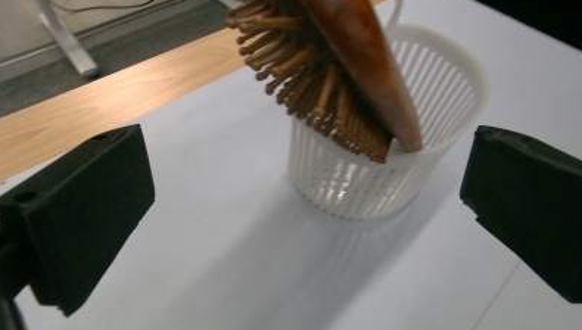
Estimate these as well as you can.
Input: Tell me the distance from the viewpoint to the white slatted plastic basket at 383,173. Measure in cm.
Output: I'd say 18.6 centimetres.
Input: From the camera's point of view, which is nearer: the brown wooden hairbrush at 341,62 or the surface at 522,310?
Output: That would be the brown wooden hairbrush at 341,62.
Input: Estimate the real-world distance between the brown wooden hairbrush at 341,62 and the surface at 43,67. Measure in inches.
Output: Best guess: 63.0 inches.
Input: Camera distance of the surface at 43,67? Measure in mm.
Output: The depth is 1267 millimetres.
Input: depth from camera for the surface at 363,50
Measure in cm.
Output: The surface at 363,50 sits about 8.0 centimetres away.
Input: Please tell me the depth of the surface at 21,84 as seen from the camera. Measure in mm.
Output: It's about 1201 millimetres away.
